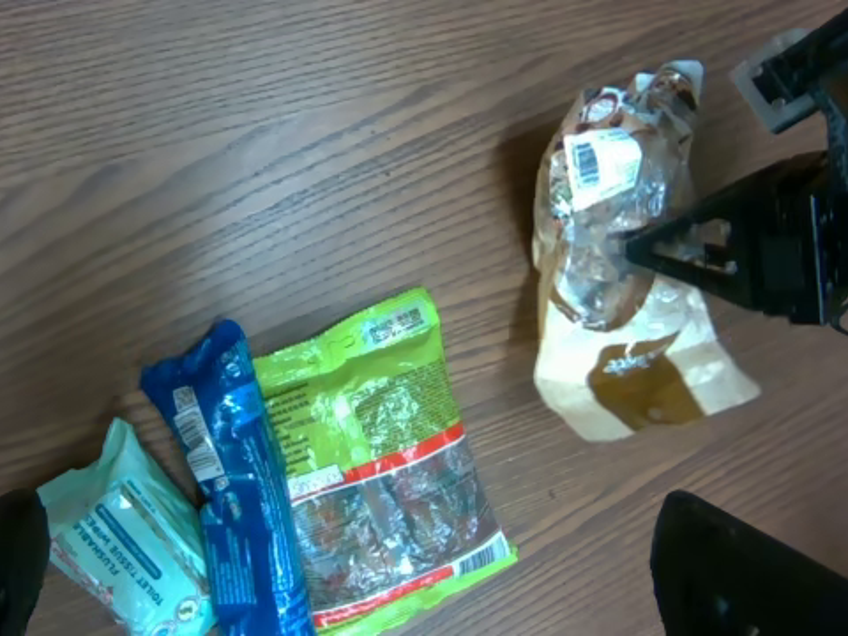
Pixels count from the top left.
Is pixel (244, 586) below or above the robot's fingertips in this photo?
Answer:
below
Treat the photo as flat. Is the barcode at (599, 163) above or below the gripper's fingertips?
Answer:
above
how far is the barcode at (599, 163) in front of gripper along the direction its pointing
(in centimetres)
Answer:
~24.0 cm
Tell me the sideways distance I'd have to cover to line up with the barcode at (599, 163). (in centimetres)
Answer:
13.8 cm to the right
